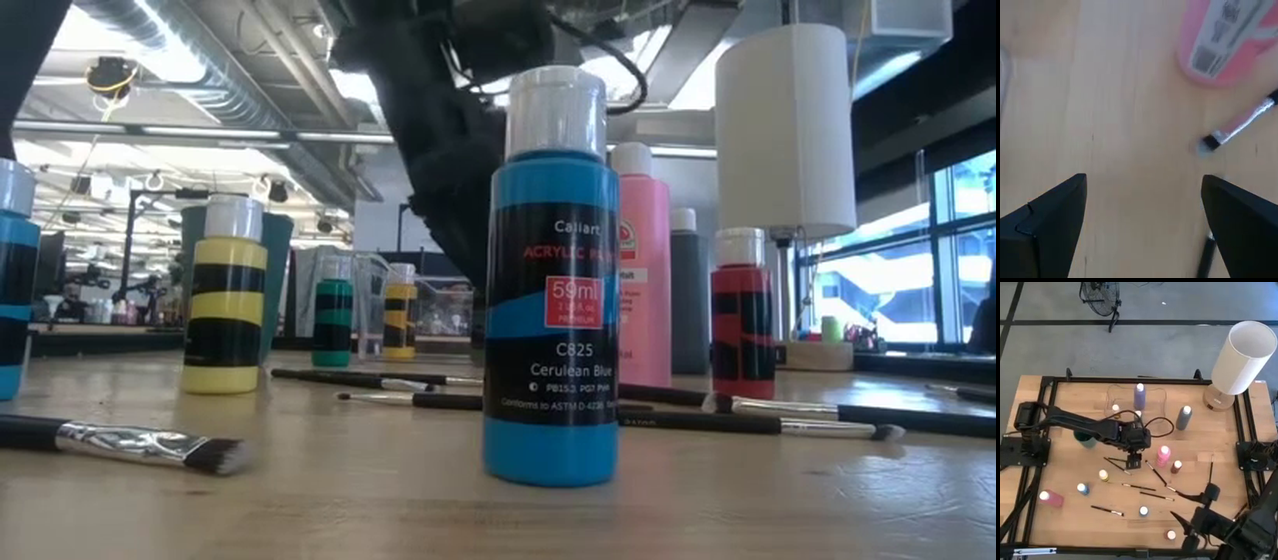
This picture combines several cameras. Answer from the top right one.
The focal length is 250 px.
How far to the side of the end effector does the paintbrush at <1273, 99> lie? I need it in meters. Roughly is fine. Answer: 0.08 meters right.
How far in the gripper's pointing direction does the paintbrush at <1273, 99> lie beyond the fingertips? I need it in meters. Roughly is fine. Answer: About 0.06 meters.
